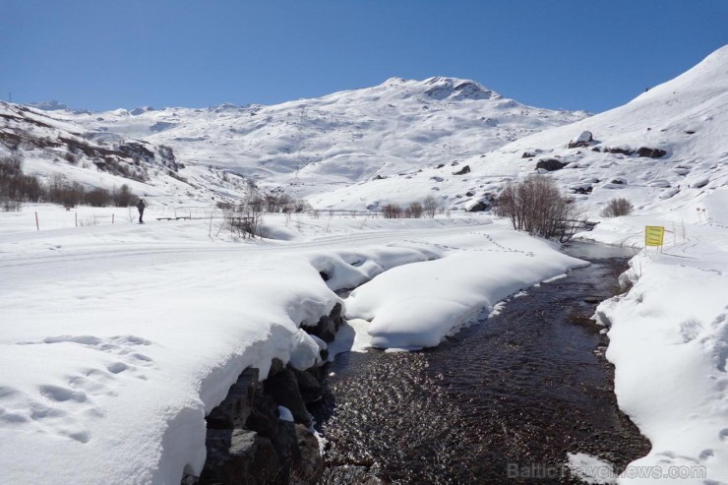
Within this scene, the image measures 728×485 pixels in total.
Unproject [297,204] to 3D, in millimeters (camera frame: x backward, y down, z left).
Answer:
(-66125, -5856, 10136)

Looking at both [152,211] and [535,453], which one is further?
[152,211]

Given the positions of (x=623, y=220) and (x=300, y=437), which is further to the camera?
(x=623, y=220)

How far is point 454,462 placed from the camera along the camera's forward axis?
7.34 metres

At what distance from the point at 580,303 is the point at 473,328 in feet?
19.5

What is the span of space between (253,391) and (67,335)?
2.95 m

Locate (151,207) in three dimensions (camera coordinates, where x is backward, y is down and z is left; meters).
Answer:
(-59.34, -4.85, 29.04)

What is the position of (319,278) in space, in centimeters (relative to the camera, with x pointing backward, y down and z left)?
(-1662, 140, 172)

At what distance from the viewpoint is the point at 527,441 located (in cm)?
786

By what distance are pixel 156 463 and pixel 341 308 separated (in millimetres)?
10710

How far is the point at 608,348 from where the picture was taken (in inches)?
465

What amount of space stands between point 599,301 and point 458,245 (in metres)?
12.8

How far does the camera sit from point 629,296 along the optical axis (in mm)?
14062

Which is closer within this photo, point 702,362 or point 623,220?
point 702,362

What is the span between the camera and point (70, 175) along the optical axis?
69500 millimetres

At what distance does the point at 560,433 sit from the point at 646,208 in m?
66.6

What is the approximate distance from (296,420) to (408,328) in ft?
17.6

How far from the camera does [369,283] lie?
18.1m

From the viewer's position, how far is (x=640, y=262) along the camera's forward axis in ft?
64.0

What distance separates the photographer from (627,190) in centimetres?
7281

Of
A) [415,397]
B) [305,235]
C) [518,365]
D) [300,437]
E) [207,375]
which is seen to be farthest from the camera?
[305,235]

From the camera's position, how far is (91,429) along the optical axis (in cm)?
439

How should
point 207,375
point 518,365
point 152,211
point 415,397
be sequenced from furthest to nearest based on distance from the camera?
point 152,211
point 518,365
point 415,397
point 207,375
